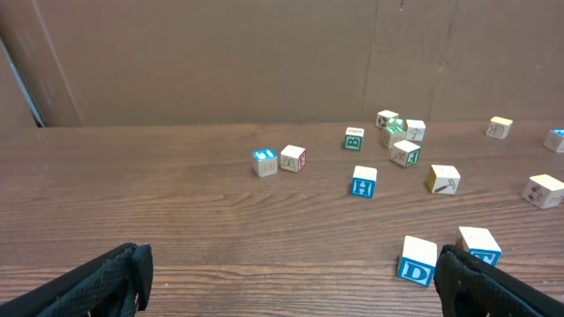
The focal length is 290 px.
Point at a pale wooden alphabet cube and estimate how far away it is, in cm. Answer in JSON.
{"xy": [293, 154], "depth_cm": 44.0}
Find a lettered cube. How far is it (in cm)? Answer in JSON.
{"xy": [411, 265], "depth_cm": 26.6}
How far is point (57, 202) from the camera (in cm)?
39.0
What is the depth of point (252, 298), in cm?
26.1
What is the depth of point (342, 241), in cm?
32.0
